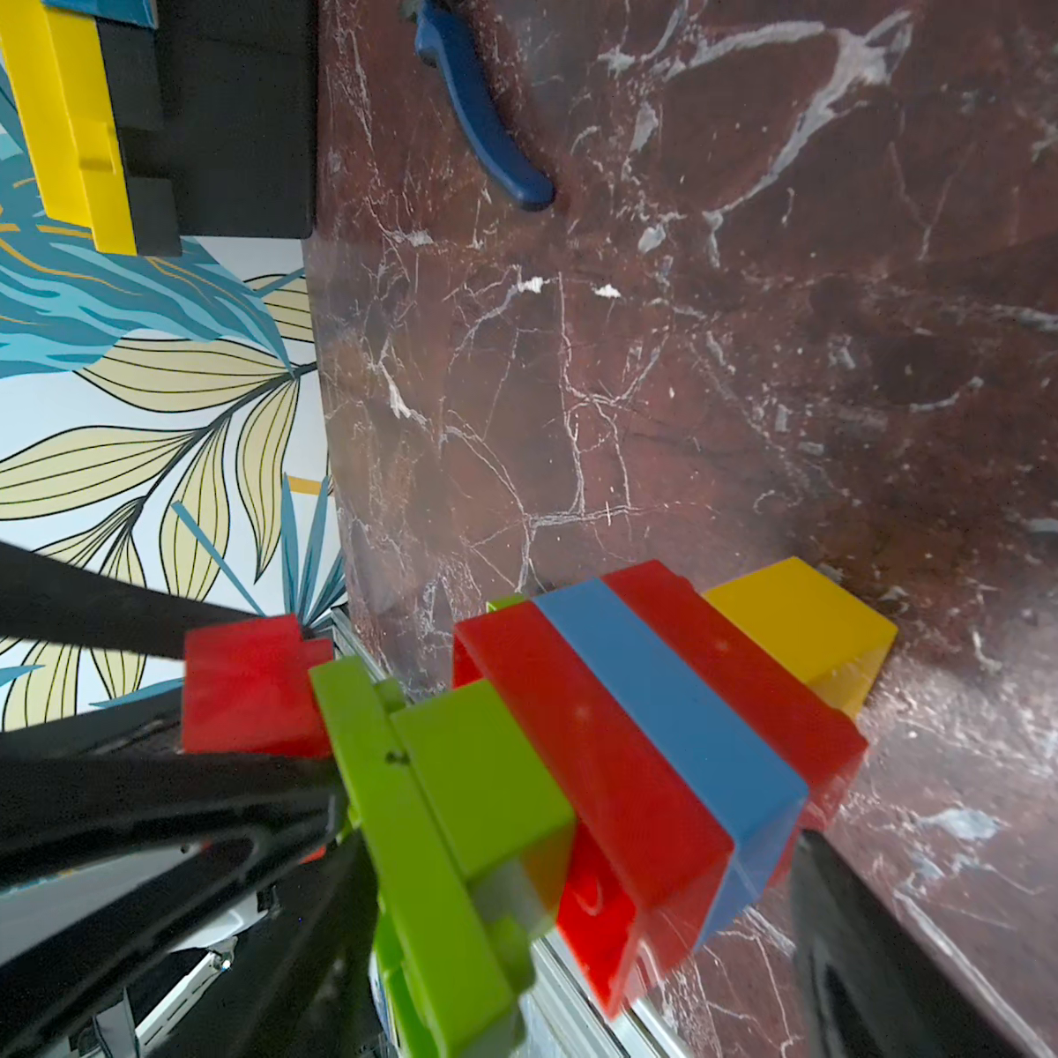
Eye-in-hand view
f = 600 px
Operator: will need to grip the lime-green lego brick near (497, 802), how wide is it
Robot: 19mm.
Operator: What depth would a depth sensor at the camera report for the lime-green lego brick near (497, 802)?
Robot: 92mm.
